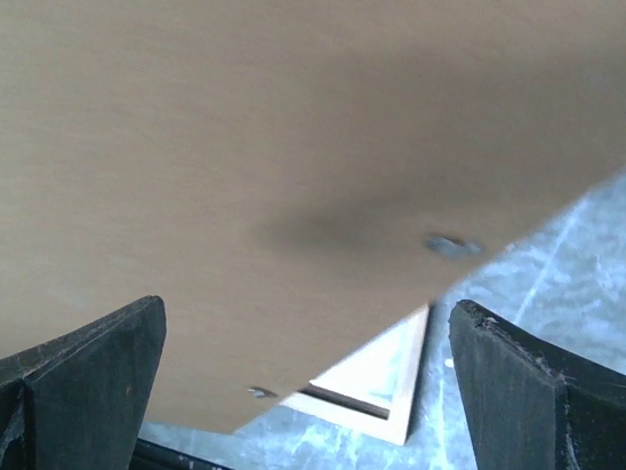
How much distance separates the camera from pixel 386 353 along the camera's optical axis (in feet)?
1.23

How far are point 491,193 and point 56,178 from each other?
144 mm

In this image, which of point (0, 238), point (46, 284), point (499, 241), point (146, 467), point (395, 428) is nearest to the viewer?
point (499, 241)

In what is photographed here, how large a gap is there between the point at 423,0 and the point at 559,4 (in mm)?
30

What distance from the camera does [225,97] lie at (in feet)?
0.45

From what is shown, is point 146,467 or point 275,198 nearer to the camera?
point 275,198

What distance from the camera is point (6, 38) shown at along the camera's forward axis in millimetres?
127

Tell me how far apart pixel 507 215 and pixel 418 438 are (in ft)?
0.86

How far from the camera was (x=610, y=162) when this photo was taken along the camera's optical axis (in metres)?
0.14

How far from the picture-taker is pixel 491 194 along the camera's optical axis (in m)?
0.16

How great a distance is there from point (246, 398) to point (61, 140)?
0.738 feet

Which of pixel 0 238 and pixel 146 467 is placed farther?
pixel 146 467

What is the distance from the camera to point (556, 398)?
0.256ft

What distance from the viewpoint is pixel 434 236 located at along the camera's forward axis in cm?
17.8

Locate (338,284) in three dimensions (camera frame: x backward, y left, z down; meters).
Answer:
(-0.208, -0.011, 0.021)

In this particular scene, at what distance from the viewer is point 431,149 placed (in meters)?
0.15

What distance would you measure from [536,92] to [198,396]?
285mm

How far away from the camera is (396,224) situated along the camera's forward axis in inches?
6.88

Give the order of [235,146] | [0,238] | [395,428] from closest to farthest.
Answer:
[235,146] < [0,238] < [395,428]

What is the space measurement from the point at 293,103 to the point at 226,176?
0.04 meters

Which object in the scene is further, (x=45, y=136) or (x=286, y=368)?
(x=286, y=368)

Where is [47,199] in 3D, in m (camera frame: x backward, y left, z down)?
(-0.176, 0.093, -0.012)

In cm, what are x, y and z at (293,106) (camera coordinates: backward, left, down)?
(-13.8, 0.5, -3.5)
